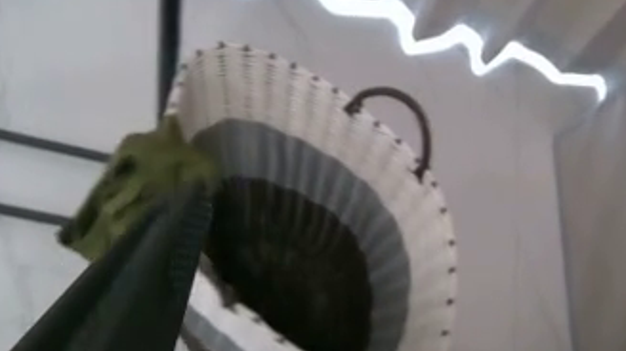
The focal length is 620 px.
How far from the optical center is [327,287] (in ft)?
3.78

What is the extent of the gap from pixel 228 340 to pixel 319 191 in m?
0.33

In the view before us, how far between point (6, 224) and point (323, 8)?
2.726ft

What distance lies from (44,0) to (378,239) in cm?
88.1

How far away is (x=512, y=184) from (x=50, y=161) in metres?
0.97

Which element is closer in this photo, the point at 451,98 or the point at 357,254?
the point at 357,254

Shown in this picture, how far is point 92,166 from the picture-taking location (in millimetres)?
1225

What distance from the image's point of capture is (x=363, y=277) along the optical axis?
1.07 metres

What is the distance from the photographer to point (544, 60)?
1.58 metres

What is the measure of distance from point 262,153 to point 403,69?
0.59m

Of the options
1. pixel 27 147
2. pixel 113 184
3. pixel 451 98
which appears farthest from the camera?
pixel 451 98

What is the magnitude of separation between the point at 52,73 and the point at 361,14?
700 mm

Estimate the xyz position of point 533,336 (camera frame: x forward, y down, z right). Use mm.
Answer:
(1246, 342, 467)

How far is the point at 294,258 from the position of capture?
1.18 meters

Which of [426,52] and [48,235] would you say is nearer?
[48,235]

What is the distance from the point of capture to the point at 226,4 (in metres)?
1.47

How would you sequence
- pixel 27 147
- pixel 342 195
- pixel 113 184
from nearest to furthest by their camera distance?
pixel 113 184 → pixel 342 195 → pixel 27 147

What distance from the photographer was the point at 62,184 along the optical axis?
1.20 m

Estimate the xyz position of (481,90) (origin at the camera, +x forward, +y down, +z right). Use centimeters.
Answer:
(152.2, -21.1, 42.4)

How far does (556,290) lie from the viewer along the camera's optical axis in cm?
130.8

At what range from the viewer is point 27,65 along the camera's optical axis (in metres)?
1.30

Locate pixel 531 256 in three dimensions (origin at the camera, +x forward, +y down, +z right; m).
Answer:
(1.336, 0.183, 0.492)

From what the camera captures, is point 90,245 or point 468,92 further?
point 468,92
